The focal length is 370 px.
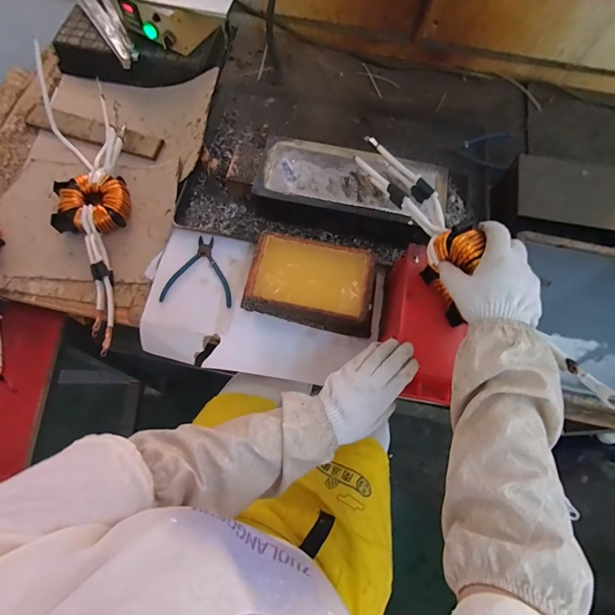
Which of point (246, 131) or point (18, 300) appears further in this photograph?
point (246, 131)

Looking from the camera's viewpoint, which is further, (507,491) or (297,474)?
(297,474)

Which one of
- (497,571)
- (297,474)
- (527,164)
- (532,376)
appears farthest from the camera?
(527,164)

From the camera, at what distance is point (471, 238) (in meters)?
0.450

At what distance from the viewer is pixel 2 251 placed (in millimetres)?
712

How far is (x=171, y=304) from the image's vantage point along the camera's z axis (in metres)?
0.653

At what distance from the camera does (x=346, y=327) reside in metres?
0.644

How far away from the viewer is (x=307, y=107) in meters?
0.844

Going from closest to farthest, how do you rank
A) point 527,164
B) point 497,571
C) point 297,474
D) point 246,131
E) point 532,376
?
point 497,571 < point 532,376 < point 297,474 < point 527,164 < point 246,131

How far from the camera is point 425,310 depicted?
0.559 meters

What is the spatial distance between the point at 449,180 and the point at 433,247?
0.250 meters

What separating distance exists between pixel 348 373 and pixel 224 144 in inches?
22.58

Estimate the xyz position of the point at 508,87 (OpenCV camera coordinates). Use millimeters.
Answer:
(494, -540, 907)

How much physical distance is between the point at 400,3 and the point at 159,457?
1040mm

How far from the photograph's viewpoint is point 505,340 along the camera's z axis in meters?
0.373

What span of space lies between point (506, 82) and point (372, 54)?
33.8 centimetres

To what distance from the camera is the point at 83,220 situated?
68.0 cm

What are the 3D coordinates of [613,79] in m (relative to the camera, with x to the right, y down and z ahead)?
(0.744, -0.556, 0.900)

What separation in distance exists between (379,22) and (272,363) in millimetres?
859

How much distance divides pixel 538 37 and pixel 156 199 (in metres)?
0.938

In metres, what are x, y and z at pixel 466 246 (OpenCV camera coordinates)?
(0.192, -0.073, 0.445)

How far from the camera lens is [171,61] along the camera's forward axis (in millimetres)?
826
